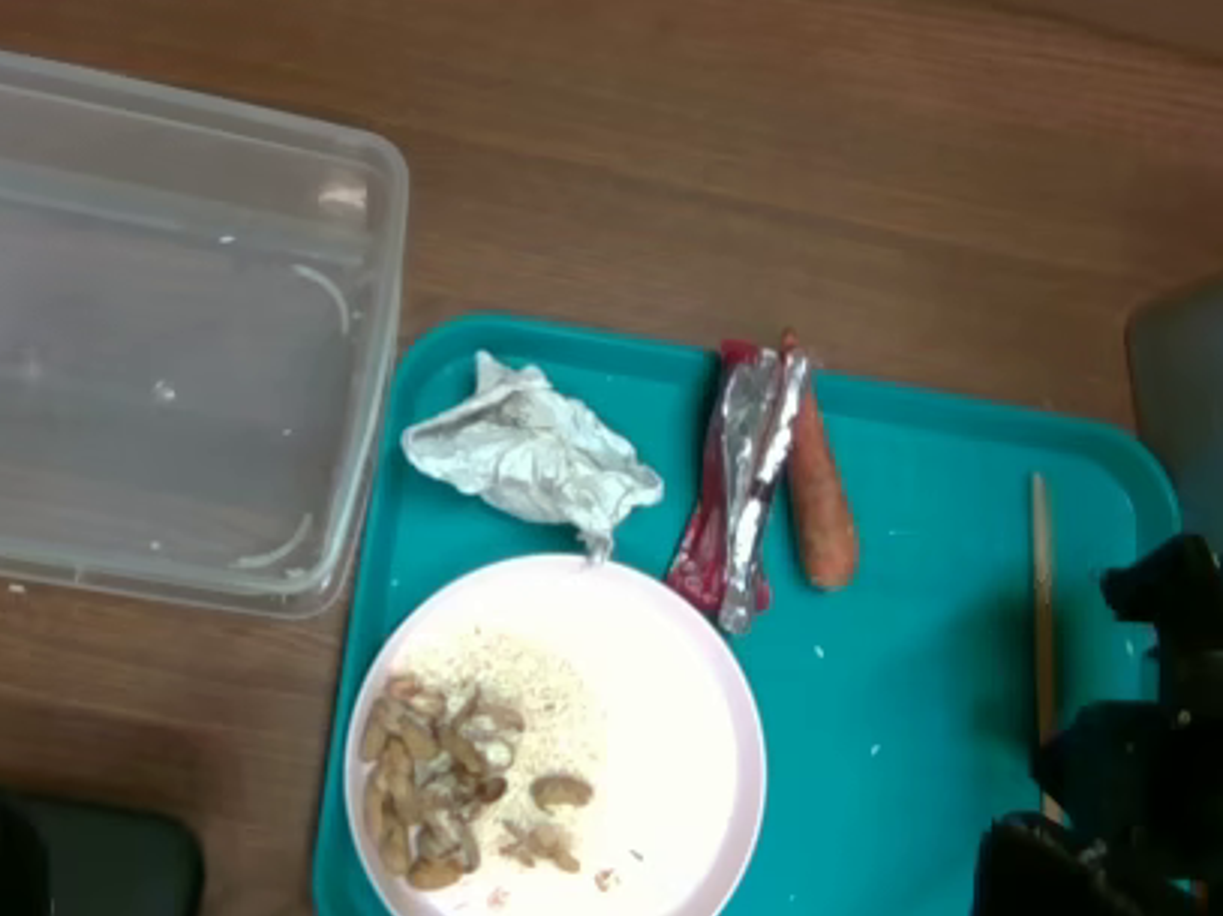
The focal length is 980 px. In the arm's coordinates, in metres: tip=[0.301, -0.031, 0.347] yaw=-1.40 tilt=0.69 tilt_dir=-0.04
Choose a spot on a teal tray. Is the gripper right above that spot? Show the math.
Teal tray: pixel (887, 665)
Where the gripper would land: (379, 748)
Offset right in the picture ≈ 0.245 m
Offset up in the picture ≈ 0.040 m
Picture right, in the arm's axes = (cos(yaw), sin(yaw)) = (cos(-1.40), sin(-1.40)) = (0.170, -0.985)
Picture up, in the arm's axes = (-sin(yaw), cos(yaw)) = (0.985, 0.170)
Move = offset right * picture right + offset up * picture up = 0.245 * (0.170, -0.985) + 0.040 * (0.985, 0.170) = (0.081, -0.235) m
New position = tip + move = (0.301, -0.031) + (0.081, -0.235) = (0.382, -0.266) m
Length of the move = sqrt(0.081^2 + (-0.235)^2) = 0.249 m
Lined up (within 0.02 m)? 0.249 >= 0.02, so no
